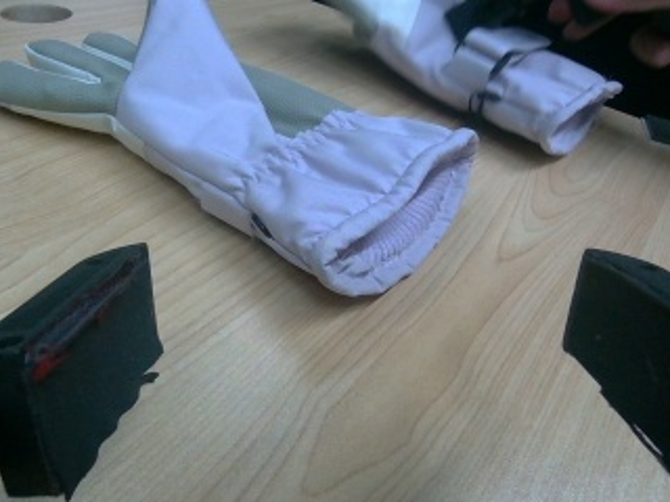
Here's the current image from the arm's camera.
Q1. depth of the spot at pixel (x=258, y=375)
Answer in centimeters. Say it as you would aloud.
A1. Fourteen centimetres.

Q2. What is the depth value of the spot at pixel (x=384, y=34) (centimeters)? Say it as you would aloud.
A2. Thirty centimetres.

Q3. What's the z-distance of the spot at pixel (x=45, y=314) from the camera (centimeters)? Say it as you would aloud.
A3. Six centimetres.

